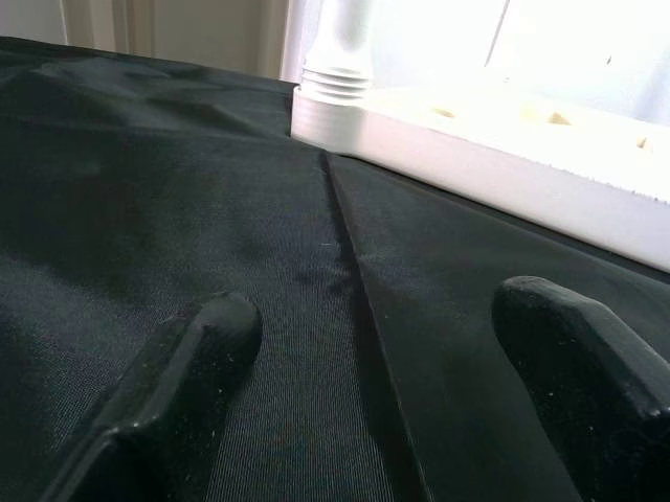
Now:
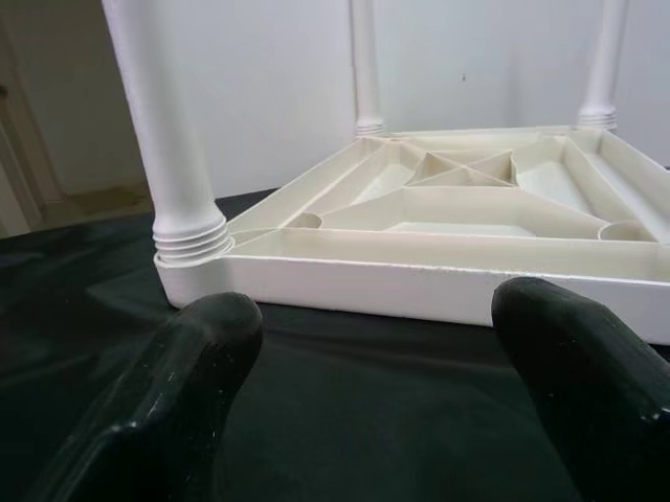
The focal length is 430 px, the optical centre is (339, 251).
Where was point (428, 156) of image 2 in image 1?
[557, 111]
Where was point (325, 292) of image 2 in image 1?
[440, 170]
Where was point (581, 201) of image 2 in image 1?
out of view
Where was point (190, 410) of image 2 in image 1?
on the gripper
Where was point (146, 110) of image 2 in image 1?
out of view
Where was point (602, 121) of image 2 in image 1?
out of view
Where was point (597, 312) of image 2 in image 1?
on the gripper
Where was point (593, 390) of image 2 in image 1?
on the gripper
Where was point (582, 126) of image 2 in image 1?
out of view
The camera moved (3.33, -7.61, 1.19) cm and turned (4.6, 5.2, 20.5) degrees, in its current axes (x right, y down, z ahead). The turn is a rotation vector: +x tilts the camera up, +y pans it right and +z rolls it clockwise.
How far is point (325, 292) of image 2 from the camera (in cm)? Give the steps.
Match in image 1: (440, 170)
Lens distortion: small
Without the rotation = (440, 170) rotated by (-4.6, -5.2, -20.5) degrees = (372, 183)
Shift in y = 183 - 292 = -109 px
Pixels from centre = 183 - 251 = -68 px
Depth = (focal length · move down - pixels from centre · move ahead) / shift = (430 · (-7.61) - (-68) · 1.19) / (-109) = (-3272.3 - (-80.92)) / (-109) = -3191.38 / (-109) = 29.3 cm
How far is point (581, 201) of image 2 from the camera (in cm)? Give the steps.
Match in image 1: out of view, so can't triangulate
Estimated depth ≈ 42.0 cm
